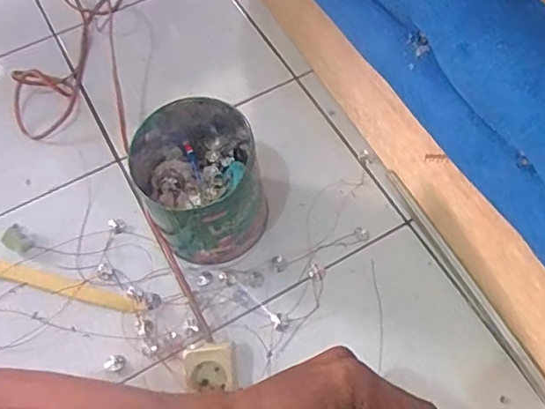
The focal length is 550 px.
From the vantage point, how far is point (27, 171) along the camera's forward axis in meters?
0.791

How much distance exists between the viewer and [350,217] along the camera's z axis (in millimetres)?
742

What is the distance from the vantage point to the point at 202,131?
74.3cm

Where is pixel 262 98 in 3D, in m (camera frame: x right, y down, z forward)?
(-0.014, -0.162, 0.844)

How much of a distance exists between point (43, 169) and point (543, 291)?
65.9 cm

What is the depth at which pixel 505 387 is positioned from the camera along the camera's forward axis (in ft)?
2.020

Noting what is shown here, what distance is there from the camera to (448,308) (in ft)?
2.197

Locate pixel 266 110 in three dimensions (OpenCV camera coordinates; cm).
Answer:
(-0.9, -14.0, 82.6)

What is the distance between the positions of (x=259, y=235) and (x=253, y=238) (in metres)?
0.012

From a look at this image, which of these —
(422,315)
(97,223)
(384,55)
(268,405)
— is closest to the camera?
(268,405)

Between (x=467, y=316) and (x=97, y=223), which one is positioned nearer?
(x=467, y=316)

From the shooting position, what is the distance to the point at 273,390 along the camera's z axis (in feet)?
1.062

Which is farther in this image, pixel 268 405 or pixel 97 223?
pixel 97 223

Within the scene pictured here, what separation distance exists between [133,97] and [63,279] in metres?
0.346

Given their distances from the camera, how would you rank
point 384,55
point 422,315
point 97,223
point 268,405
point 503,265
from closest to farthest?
point 268,405 < point 384,55 < point 503,265 < point 422,315 < point 97,223

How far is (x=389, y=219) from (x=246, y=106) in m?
0.279

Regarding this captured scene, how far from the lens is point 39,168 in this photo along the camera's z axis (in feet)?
2.608

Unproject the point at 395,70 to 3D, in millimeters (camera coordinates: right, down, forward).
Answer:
(122, -132, 540)

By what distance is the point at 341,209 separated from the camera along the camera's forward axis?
74.9cm

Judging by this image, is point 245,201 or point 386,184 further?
point 386,184

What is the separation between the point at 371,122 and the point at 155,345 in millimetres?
395

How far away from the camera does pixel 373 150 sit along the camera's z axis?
0.793 meters

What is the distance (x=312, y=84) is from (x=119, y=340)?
462mm
